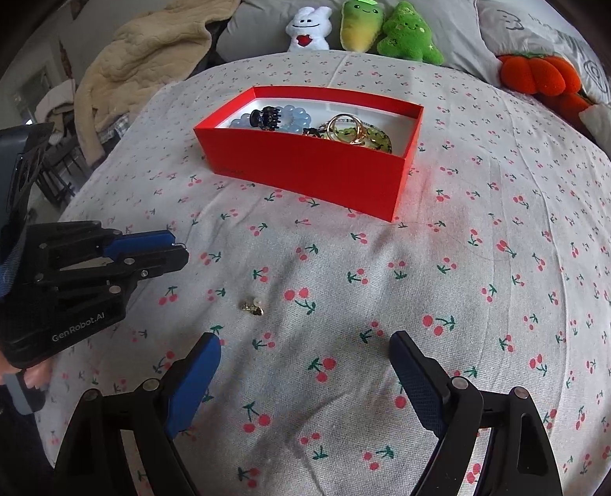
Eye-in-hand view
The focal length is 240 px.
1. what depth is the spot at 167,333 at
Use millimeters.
126 millimeters
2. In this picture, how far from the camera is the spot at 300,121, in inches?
7.2 inches
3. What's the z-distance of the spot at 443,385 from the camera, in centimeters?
6.3 centimeters
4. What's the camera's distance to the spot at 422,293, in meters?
0.123 meters
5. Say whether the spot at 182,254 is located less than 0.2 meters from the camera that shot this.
Yes
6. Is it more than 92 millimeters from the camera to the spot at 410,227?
Yes
